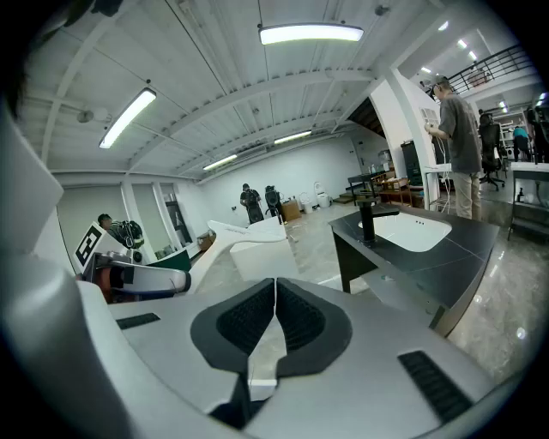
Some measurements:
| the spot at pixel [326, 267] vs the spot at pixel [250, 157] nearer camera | spot at pixel [326, 267] |
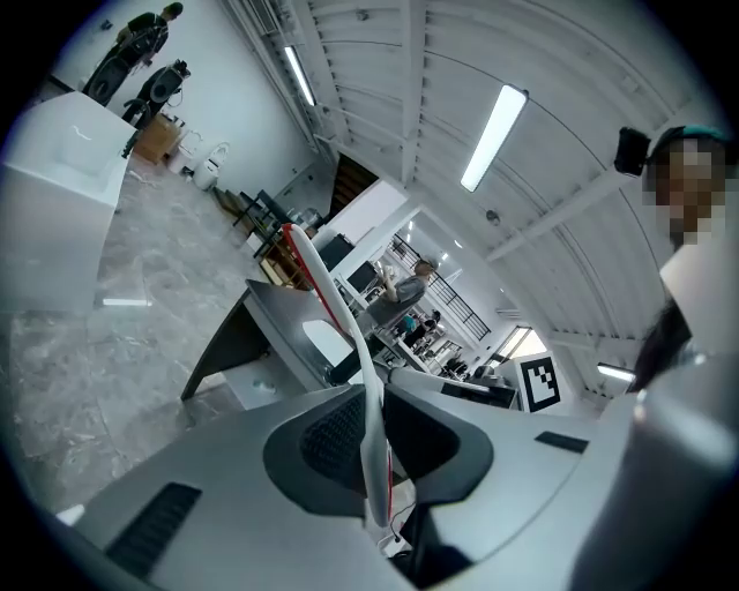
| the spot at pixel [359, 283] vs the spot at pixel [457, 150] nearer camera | spot at pixel [457, 150] |
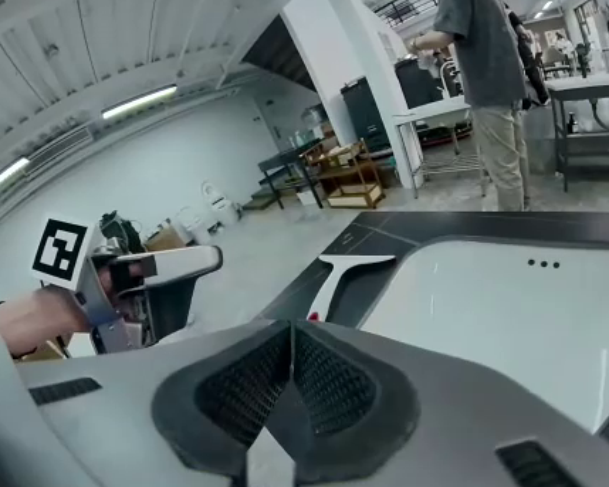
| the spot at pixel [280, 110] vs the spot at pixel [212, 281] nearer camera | spot at pixel [212, 281] |
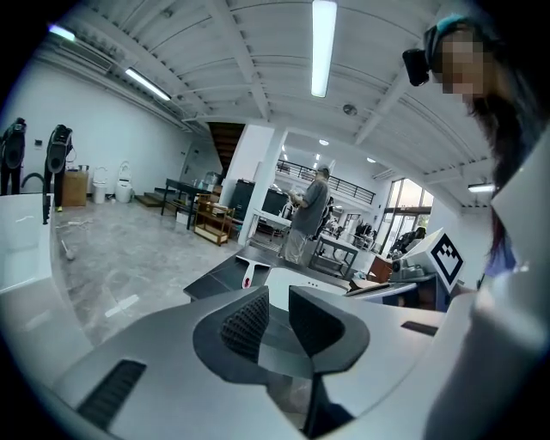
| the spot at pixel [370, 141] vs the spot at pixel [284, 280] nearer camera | spot at pixel [284, 280] |
